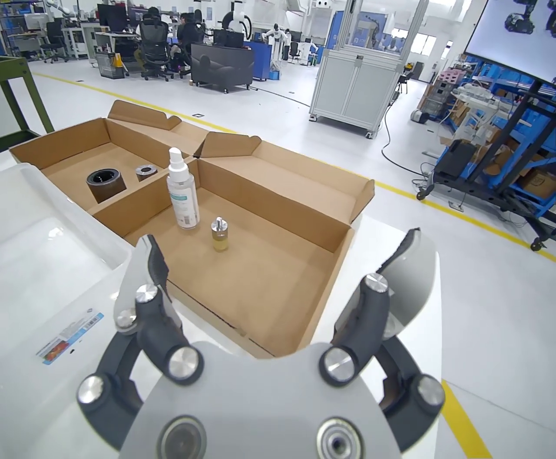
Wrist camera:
The depth of the point at <76, 24> is 3.45 meters.
The point at <230, 308> has a depth from the camera of 0.28 meters.
Of the two, the point at <478, 285> and the point at <479, 227>, the farther is the point at <479, 227>.
The point at <345, 46> and the point at <479, 227> are 2.44 meters apart.
Along the camera's viewing axis, the point at <345, 46> is 2.36 meters out.
The 3D distance between the point at <230, 308> and the point at <478, 285> comes to 1.56 meters.
Looking at the point at <464, 268> and the point at <298, 16>, the one further back is the point at <298, 16>.
